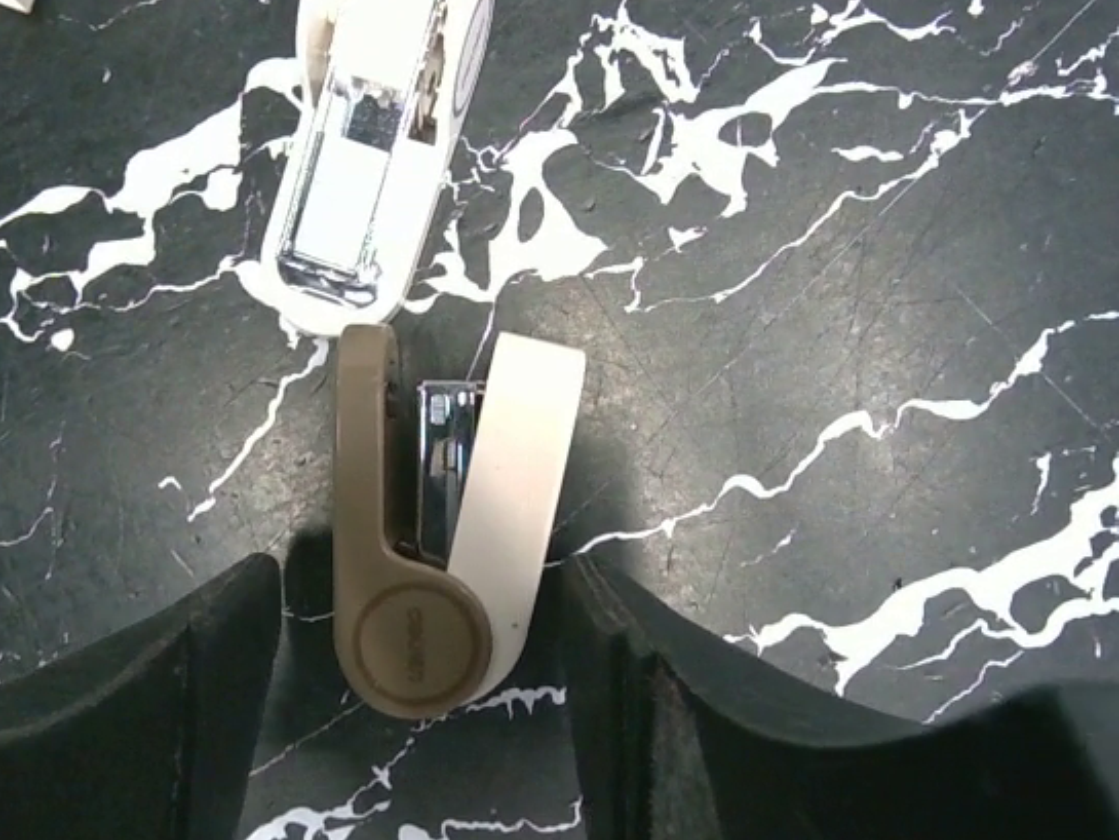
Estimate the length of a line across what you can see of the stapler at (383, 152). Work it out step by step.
True size: about 2.7 cm
Edges: (296, 133), (448, 167)
Apparent size = sqrt((448 - 296)^2 + (167 - 133)^2) = 156 px
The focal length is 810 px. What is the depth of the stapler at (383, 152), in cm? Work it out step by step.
Depth = focal length * true size / apparent size = 810 * 2.7 / 156 = 14.0 cm
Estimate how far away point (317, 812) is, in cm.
16.5
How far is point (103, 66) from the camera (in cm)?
15.4
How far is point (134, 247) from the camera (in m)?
0.156
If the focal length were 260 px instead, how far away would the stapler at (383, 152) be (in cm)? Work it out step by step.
Depth = focal length * true size / apparent size = 260 * 2.7 / 156 = 4.5 cm
